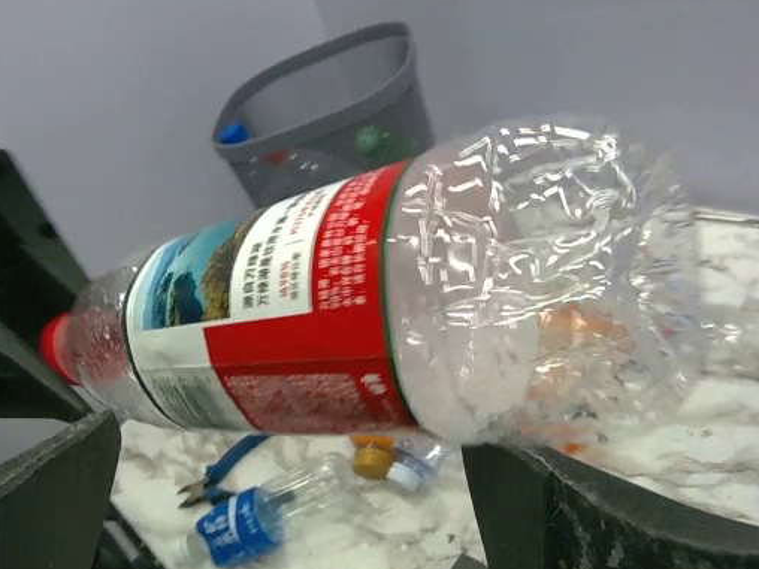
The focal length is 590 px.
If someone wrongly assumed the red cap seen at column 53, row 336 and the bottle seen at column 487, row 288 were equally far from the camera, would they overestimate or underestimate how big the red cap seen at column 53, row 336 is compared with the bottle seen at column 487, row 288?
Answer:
underestimate
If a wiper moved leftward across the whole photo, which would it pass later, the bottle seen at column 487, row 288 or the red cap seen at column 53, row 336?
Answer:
the red cap
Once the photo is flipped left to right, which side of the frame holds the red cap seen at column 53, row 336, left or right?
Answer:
right
